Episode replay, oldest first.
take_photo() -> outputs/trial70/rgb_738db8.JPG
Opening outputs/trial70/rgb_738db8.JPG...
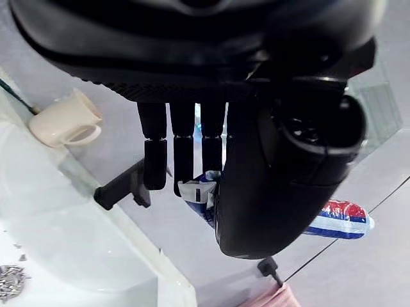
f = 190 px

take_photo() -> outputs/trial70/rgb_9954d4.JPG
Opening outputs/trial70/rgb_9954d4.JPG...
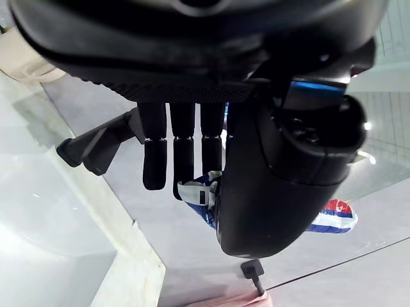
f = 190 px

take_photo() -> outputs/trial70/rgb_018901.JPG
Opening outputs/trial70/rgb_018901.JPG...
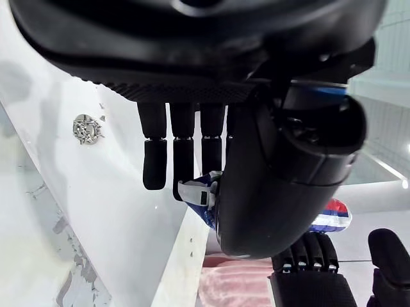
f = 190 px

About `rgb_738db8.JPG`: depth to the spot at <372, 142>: 25.4 inches
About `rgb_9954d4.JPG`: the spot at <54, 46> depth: 1.9 inches
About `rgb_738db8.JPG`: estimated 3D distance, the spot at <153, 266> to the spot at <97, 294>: 4.4 inches
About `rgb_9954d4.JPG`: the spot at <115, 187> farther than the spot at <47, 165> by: 4.9 inches
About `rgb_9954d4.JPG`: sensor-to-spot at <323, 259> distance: 21.8 inches
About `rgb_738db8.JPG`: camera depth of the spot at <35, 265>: 13.2 inches
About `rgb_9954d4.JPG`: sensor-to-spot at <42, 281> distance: 12.4 inches
